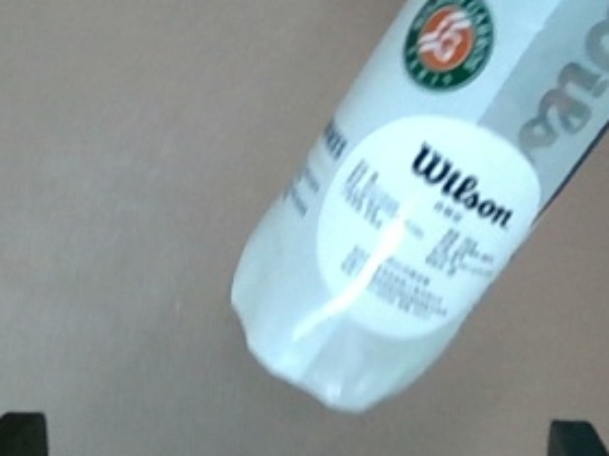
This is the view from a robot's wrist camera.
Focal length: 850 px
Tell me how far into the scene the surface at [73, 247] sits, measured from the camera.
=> ~34.1 cm
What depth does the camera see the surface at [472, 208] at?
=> ~24.0 cm
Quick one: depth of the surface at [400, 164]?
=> ~23.8 cm
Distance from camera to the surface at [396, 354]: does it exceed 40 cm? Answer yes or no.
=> no
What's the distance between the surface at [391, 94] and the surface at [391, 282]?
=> ~5.5 cm
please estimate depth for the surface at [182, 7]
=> ~30.0 cm
